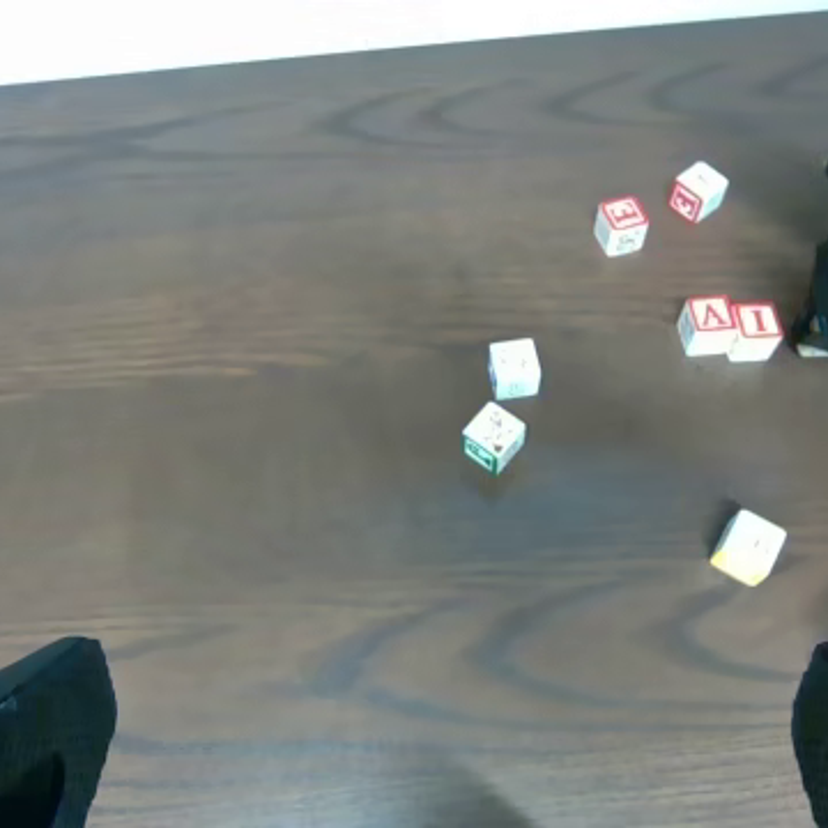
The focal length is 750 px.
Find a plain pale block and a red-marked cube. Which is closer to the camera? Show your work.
Plain pale block: at (750, 541), depth: about 44.6 cm
Red-marked cube: at (704, 323), depth: about 51.9 cm
Comparison: 44.6 < 51.9
Closer to the camera: plain pale block
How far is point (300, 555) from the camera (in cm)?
47.7
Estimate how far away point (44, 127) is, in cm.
66.8
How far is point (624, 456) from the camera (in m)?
0.506
